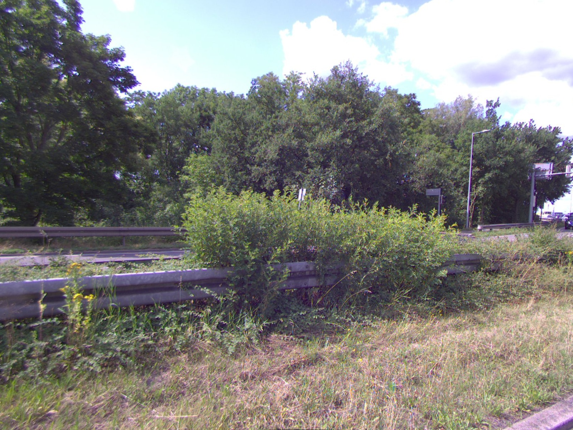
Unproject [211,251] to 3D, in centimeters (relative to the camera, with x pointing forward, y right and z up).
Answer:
(360, -76, -35)

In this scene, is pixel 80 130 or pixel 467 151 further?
pixel 467 151

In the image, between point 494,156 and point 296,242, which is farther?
point 494,156

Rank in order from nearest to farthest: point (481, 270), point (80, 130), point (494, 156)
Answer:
1. point (481, 270)
2. point (80, 130)
3. point (494, 156)

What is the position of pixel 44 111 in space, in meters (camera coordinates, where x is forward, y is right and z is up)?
(12.78, -8.44, 3.48)

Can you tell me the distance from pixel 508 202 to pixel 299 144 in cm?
3801

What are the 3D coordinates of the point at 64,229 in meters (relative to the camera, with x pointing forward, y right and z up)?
(12.43, -7.56, -0.47)

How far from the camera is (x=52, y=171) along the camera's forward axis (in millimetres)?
14472

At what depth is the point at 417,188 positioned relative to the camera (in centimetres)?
2857

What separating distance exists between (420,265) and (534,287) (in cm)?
255

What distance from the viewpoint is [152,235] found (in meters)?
14.7

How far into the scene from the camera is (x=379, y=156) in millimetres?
21659

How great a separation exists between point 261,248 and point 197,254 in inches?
26.9

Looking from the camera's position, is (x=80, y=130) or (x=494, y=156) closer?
(x=80, y=130)

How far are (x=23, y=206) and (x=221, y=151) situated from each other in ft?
42.6

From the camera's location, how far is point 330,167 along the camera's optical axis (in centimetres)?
2183

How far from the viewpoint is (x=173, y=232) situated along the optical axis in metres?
3.65

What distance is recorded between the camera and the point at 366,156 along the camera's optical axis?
2453cm

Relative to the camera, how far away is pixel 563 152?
3954 centimetres

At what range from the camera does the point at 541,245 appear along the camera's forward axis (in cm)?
651

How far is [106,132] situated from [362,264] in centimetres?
1272

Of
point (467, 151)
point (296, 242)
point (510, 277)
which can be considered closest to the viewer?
point (296, 242)

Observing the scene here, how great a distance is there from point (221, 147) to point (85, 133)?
43.6 ft
